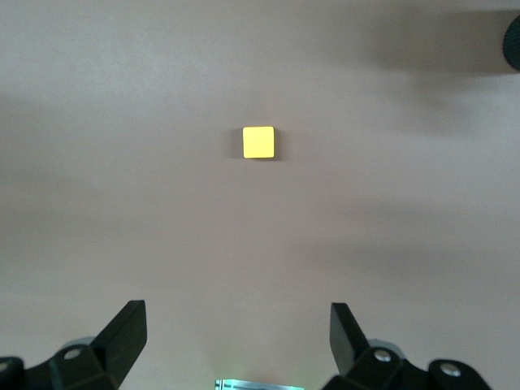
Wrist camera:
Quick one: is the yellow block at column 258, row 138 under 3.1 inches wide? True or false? true
